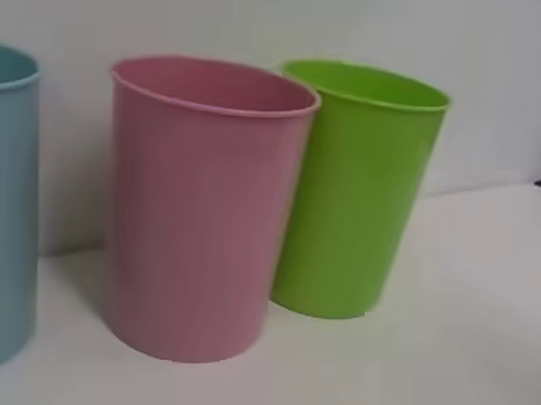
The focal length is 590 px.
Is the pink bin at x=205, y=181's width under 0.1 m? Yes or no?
No
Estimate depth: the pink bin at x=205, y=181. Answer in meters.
It's about 0.421 m away.
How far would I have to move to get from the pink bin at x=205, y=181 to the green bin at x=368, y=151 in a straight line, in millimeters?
About 165 mm apart.
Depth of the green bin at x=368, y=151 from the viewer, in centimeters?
It's about 50.9 cm away.
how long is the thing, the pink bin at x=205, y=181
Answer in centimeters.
That's around 26.5 cm.
